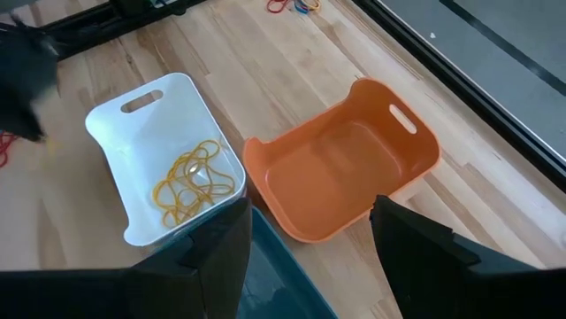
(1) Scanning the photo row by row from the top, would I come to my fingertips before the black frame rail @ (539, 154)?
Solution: No.
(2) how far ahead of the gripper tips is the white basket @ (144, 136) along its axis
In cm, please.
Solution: 30.7 centimetres.
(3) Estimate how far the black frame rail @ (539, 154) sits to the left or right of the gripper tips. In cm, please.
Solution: Right by 32.9 centimetres.
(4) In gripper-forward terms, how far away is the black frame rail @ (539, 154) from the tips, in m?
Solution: 0.269 metres.
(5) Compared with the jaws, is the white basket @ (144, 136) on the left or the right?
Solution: Left.
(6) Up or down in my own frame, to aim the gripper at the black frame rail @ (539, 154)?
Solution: Down.
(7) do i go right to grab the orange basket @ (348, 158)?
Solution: Yes.
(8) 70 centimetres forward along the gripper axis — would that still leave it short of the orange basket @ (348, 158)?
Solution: No.
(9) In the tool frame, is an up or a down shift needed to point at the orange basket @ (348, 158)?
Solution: Down.
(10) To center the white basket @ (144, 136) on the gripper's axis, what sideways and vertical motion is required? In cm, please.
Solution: Left by 22.3 centimetres, down by 6.0 centimetres.
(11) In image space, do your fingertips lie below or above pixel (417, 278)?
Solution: Above.
